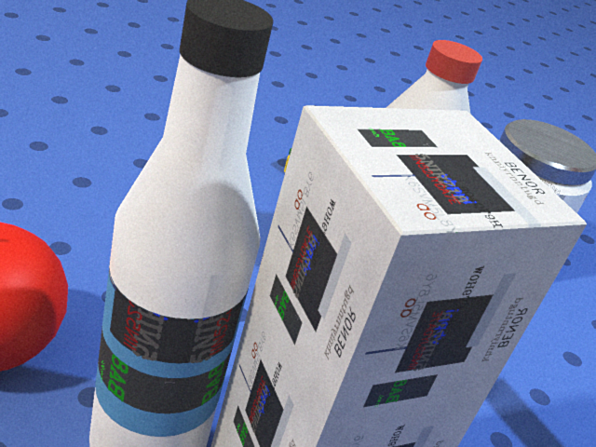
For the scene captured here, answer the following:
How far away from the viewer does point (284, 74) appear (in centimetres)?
78.7

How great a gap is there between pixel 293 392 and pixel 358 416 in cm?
2.8

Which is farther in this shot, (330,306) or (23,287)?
(23,287)

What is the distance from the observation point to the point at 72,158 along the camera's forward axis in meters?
0.563

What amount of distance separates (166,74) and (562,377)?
1.514ft

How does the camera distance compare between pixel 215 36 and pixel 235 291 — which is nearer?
pixel 215 36

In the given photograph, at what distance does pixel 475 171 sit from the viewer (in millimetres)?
239

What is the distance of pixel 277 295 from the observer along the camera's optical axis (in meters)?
0.276

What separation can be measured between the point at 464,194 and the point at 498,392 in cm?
27.9

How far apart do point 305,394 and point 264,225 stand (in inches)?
11.88

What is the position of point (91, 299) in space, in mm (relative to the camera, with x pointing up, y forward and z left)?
(-47, 446, 127)

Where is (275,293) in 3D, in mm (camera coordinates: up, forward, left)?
(-27, 278, 9)

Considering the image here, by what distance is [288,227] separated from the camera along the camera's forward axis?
0.869 ft

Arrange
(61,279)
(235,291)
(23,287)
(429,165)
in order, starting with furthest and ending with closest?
(61,279), (23,287), (235,291), (429,165)

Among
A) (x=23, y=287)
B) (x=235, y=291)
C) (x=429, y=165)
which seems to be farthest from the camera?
(x=23, y=287)

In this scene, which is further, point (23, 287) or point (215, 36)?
point (23, 287)

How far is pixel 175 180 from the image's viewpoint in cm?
26.6

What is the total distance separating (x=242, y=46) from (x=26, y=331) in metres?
0.198

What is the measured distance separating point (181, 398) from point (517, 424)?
0.762 feet

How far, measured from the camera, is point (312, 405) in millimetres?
253

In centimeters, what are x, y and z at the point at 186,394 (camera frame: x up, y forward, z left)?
(-7.5, 31.7, 4.9)

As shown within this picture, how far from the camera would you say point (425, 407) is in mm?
264

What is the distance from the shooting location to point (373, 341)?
0.741 ft
